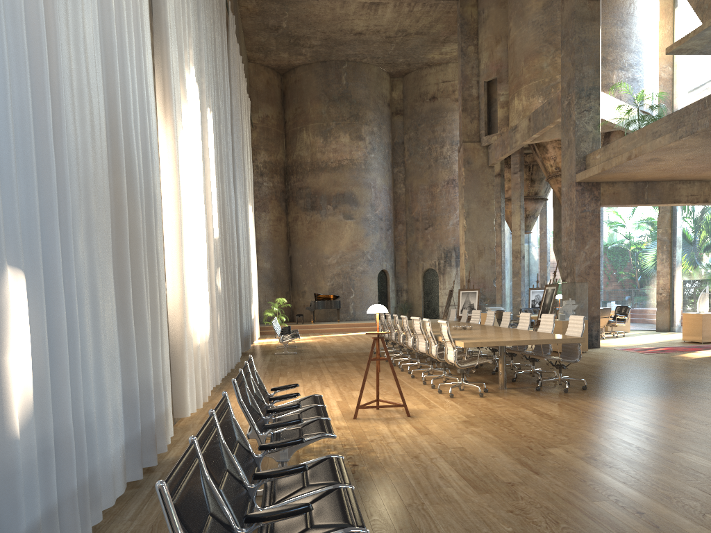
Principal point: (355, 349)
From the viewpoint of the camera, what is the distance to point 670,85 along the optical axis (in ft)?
60.5

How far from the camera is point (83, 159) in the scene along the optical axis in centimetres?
363

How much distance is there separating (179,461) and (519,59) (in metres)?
19.1

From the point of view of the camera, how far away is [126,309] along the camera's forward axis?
4.35m

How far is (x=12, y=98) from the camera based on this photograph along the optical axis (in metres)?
2.73

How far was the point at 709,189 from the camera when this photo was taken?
47.2 feet

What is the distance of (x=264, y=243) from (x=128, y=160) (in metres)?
22.7

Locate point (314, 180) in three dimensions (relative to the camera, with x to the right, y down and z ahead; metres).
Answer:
(-1.82, -7.44, 26.87)

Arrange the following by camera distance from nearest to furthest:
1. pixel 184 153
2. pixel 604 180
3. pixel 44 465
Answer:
1. pixel 44 465
2. pixel 184 153
3. pixel 604 180

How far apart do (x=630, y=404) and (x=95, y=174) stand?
20.4 ft

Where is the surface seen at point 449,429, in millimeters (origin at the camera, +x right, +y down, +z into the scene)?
(953, 821, 6182)

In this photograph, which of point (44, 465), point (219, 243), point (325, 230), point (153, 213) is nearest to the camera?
point (44, 465)

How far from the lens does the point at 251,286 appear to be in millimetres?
18664

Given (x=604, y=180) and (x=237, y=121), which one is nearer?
(x=604, y=180)

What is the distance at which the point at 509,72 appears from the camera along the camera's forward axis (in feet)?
61.5

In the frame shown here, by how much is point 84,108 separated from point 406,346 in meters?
8.45

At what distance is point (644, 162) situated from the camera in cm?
1209

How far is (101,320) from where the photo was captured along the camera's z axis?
379cm

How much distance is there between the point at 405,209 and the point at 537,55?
12096 mm

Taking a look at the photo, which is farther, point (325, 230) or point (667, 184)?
point (325, 230)

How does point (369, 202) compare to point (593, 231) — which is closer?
point (593, 231)

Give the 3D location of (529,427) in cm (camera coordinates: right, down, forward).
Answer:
(176, 80, 616)

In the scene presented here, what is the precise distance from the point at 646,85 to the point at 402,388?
13613 millimetres
